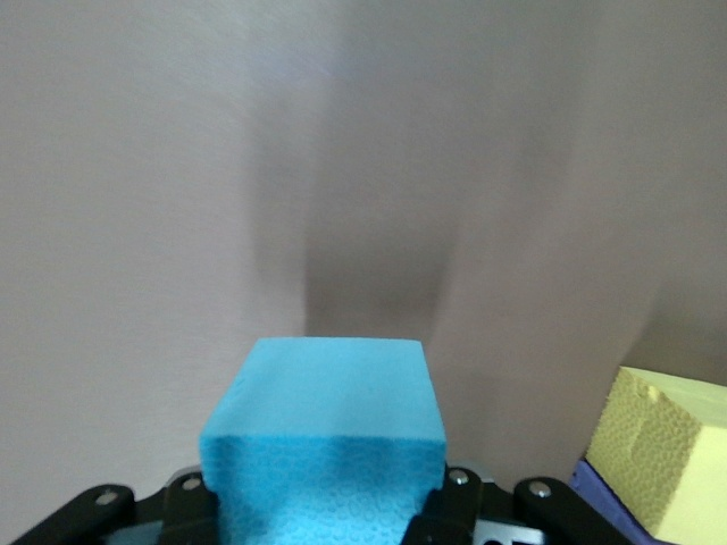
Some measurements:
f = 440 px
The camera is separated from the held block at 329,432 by 10.2 centimeters.
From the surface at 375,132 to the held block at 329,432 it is 13.9 centimeters.
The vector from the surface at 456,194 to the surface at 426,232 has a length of 2.2 centimeters.
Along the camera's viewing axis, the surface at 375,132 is 19.7 centimeters out.
